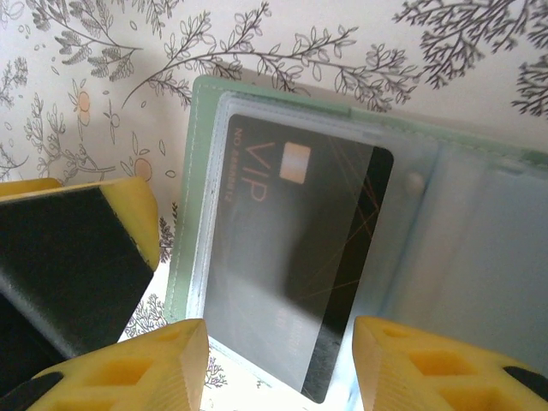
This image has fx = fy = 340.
Operator: With pixel columns counted from the left edge, is the centre column minus the card holder @ (190, 171)'s column negative or positive?
Robot: positive
Operator: If you stood in front of the camera looking at it, would the card holder @ (190, 171) be on your left?
Robot: no
